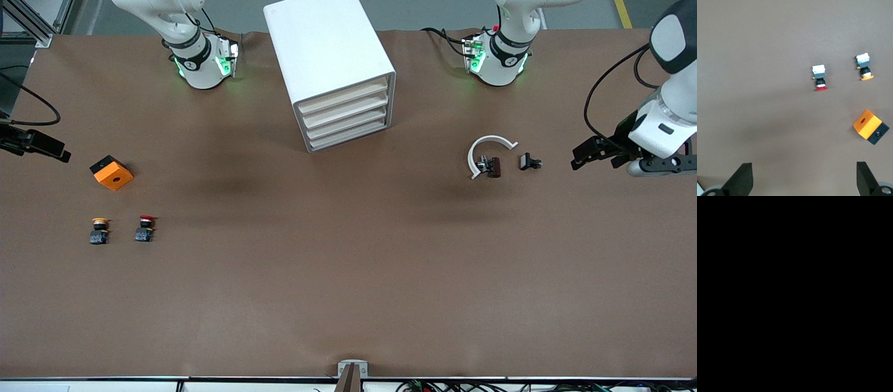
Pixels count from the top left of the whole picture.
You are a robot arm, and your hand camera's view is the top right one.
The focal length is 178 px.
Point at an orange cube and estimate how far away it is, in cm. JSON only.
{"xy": [870, 126], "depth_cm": 51.9}
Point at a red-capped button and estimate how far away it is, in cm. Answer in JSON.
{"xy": [820, 77], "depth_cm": 53.9}
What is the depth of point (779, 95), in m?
0.570
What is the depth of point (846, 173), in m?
0.633
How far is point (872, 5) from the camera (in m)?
0.520
